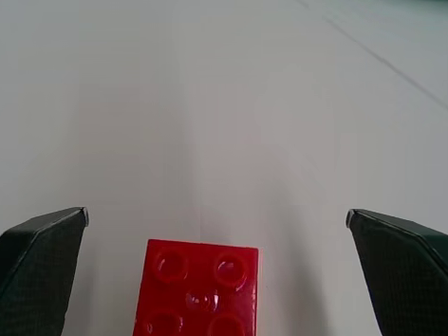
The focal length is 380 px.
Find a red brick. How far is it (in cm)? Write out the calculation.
Position in the image: (196, 304)
Opposite edges: (139, 299), (255, 309)
Apparent span = sqrt((255 - 139)^2 + (309 - 299)^2) = 116 px
Actual span: about 2.9 cm
Distance = focal length * actual span / apparent span = 380 * 2.9 / 116 = 9.5 cm
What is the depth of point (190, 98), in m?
0.177
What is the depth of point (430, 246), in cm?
6.9
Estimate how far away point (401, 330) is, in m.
0.075
